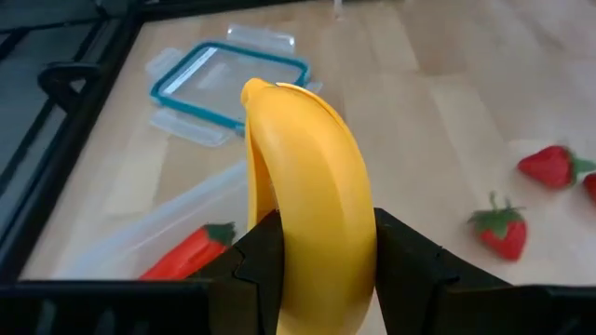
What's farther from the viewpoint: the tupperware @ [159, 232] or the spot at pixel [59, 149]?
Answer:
The spot at pixel [59, 149]
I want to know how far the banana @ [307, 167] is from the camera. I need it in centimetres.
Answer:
8.0 cm
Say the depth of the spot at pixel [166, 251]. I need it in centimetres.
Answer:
24.3 cm
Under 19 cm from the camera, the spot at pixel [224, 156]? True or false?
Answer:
False
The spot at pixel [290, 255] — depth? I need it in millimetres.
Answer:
81 mm
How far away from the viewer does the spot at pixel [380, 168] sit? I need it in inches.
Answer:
10.7 in
